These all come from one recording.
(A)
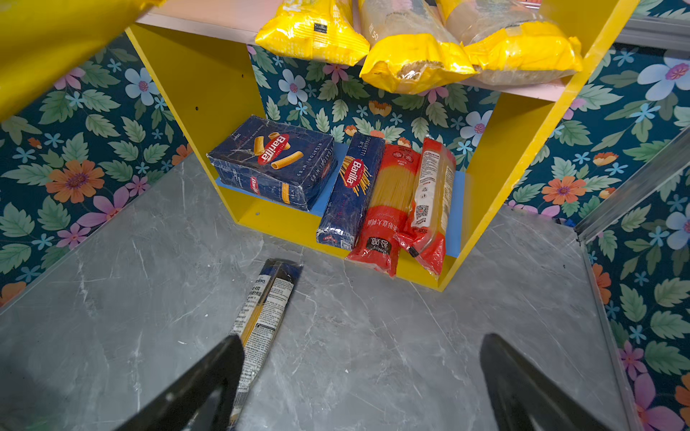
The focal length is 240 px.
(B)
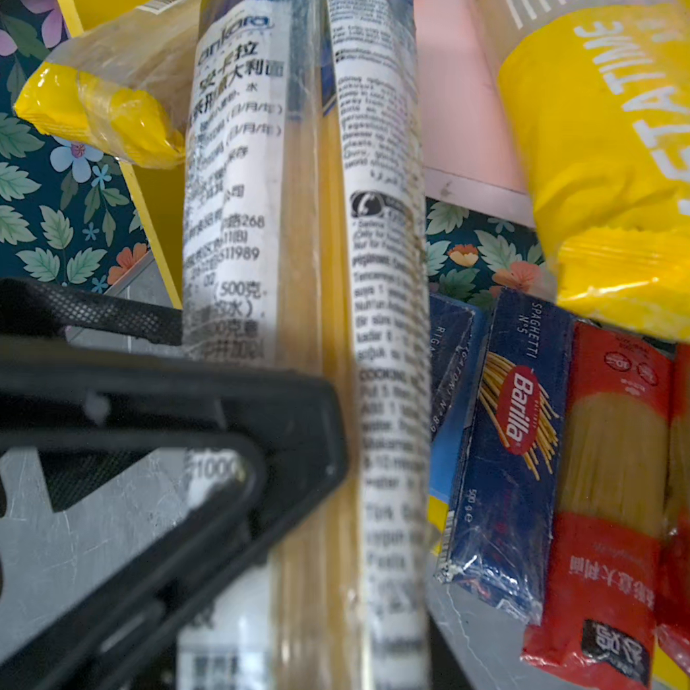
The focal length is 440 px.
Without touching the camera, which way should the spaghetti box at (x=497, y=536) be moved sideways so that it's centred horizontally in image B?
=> Left
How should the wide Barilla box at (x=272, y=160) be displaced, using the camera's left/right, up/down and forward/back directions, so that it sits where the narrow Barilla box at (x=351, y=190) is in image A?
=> 5.6 in right, 2.1 in down and 0.6 in back
